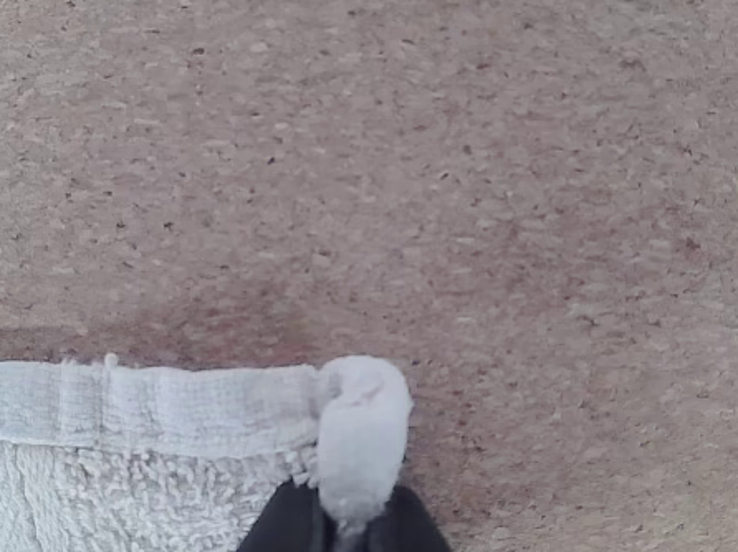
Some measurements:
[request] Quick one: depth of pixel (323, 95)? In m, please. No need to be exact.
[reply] 0.10 meters
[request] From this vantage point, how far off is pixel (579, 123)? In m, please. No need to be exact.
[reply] 0.10 meters
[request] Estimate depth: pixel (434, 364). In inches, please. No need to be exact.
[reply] 4 inches
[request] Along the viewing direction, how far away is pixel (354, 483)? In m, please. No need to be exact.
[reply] 0.09 meters
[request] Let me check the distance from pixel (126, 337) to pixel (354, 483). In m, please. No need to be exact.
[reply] 0.03 meters
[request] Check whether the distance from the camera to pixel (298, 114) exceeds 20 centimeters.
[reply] nope
